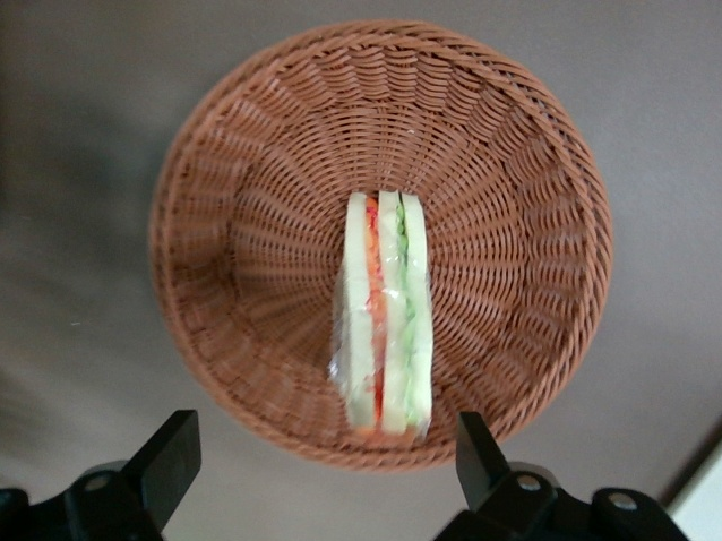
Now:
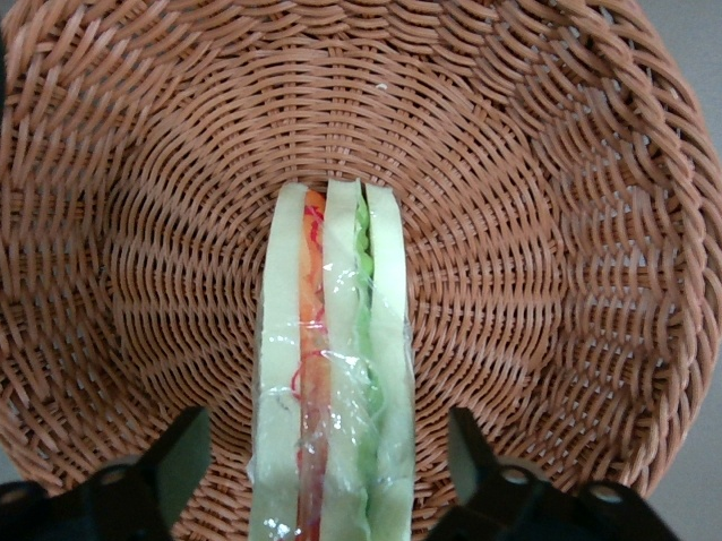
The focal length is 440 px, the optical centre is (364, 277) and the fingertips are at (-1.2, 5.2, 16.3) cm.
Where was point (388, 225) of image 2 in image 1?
[416, 219]
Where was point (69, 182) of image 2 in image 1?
[216, 192]
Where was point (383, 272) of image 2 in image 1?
[413, 246]
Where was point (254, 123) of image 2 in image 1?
[331, 154]
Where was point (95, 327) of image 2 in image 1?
[223, 283]
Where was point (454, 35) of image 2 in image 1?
[455, 103]
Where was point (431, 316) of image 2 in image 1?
[441, 274]
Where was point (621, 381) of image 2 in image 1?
[556, 313]
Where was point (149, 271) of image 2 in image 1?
[261, 247]
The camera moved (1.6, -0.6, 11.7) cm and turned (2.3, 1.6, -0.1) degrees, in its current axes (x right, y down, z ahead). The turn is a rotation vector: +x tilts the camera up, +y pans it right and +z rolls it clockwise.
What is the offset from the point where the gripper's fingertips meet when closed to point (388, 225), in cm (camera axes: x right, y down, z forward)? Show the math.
Same point in image 1: (416, 219)
Lens distortion: small
With the camera's turn undone = (416, 219) rotated by (-2.3, -1.6, 0.1) degrees = (403, 237)
Disparity in x = 403 − 388 = 15 px
Pixels from centre = 403 − 364 = 39 px
Depth = (focal length × move right − pixels from centre × move ahead) ÷ disparity = (440 × 1.6 − 39 × 11.7) ÷ 15 = (704 − 456.3) ÷ 15 = 247.7 ÷ 15 = 16.5 cm
Right of the camera = (x − centre x) × depth ÷ focal length = (388 − 364) × 16.5 ÷ 440 = 0.9 cm
Down from the camera = (y − centre y) × depth ÷ focal length = (225 − 277) × 16.5 ÷ 440 = -1.9 cm
Offset = (right, down, depth) − fingertips = (0.9, -1.9, 16.5) − (-1.2, 5.2, 16.3) = (2.1, -7.1, 0.2) cm
Between the fingers? no
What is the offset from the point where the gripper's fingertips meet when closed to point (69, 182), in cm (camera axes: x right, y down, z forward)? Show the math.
Same point in image 1: (216, 192)
Lens distortion: small
With the camera's turn undone = (216, 192) rotated by (-2.3, -1.6, 0.1) degrees = (203, 209)
Disparity in x = 203 − 69 = 134 px
Pixels from centre = 203 − 364 = -161 px
Depth = (focal length × move right − pixels from centre × move ahead) ÷ disparity = (440 × 1.6 − (-161) × 11.7) ÷ 134 = (704 − (-1883.7)) ÷ 134 = 2587.7 ÷ 134 = 19.3 cm
Right of the camera = (x − centre x) × depth ÷ focal length = (69 − 364) × 19.3 ÷ 440 = -12.9 cm
Down from the camera = (y − centre y) × depth ÷ focal length = (182 − 277) × 19.3 ÷ 440 = -4.2 cm
Offset = (right, down, depth) − fingertips = (-12.9, -4.2, 19.3) − (-1.2, 5.2, 16.3) = (-11.7, -9.4, 3.0) cm
Between the fingers? no
